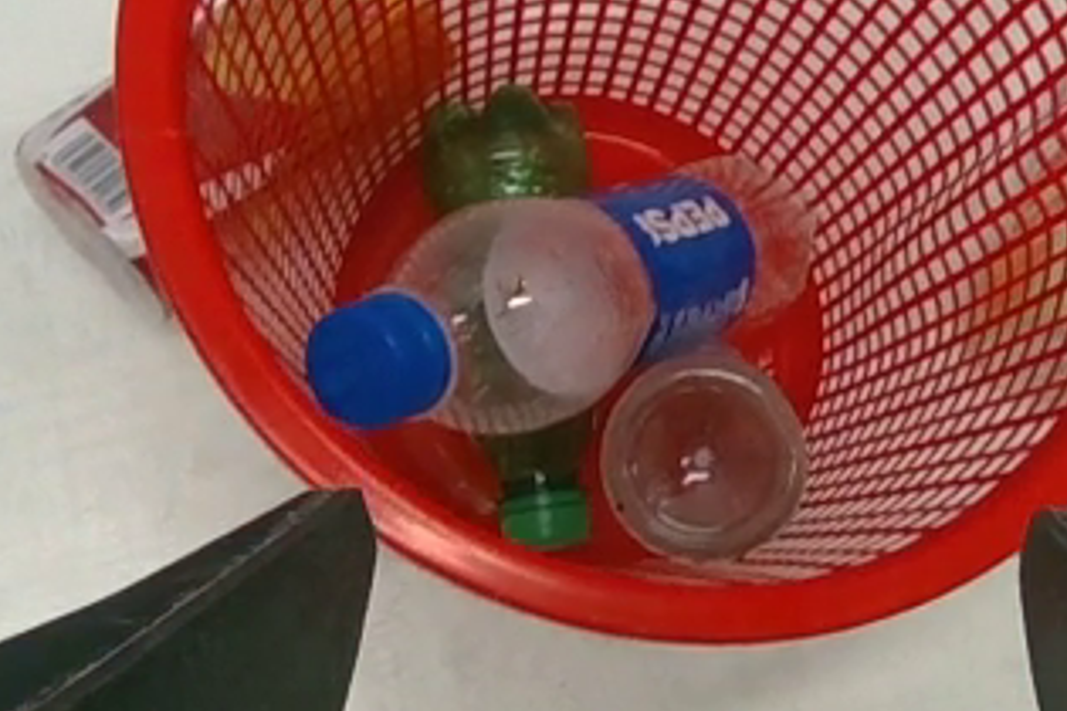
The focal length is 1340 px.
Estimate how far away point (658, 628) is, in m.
0.269
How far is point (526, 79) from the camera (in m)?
0.489
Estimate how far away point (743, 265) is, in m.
0.431
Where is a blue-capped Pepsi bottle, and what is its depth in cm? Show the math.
Position in the image: (526, 303)
Edges: (540, 199), (581, 412)
Apparent span = sqrt((581 - 540)^2 + (412 - 199)^2) = 217 px
Actual span: about 5.9 cm
Depth = focal length * actual span / apparent span = 1340 * 5.9 / 217 = 36.4 cm
